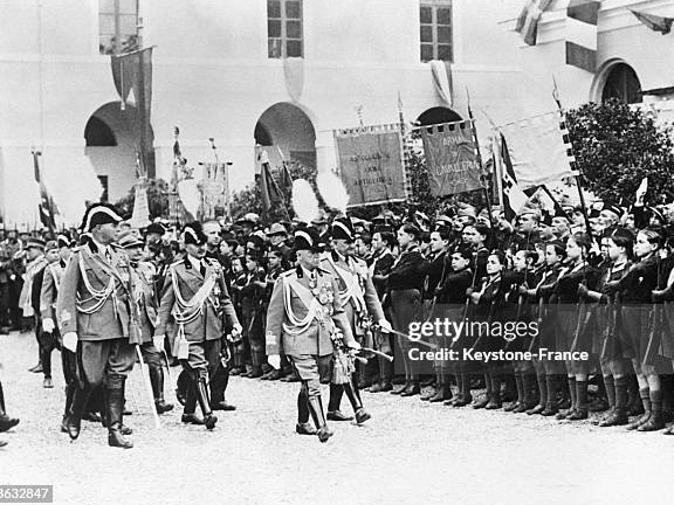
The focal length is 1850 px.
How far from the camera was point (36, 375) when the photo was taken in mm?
15543

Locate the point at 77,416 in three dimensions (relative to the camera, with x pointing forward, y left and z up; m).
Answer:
(11.06, 1.55, -0.98)

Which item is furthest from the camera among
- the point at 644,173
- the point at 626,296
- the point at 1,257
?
the point at 1,257

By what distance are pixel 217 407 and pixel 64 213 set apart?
2.88 m

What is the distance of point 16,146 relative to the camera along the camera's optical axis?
13126 millimetres

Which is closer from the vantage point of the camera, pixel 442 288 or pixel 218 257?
pixel 442 288

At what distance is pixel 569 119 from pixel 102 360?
618 cm

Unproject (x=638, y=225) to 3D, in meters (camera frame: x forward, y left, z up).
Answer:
(11.62, -1.89, 0.17)

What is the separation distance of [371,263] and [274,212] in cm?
243

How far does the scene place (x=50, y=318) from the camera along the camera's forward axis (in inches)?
451

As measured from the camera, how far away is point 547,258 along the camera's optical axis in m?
11.3

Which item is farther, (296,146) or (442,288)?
(296,146)

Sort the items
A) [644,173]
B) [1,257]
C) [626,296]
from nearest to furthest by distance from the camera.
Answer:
[626,296]
[644,173]
[1,257]

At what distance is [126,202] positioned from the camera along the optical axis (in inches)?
596

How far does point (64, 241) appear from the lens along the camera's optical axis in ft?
47.8

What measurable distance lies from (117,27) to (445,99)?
10.3 ft

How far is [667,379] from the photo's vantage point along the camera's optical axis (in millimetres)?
10374

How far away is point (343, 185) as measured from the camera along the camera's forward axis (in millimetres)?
14438

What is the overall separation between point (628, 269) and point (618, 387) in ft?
2.44

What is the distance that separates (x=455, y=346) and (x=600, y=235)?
1489 mm

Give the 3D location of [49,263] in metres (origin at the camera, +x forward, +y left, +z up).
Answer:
(13.87, 2.16, -0.08)

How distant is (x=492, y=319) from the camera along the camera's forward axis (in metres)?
11.8
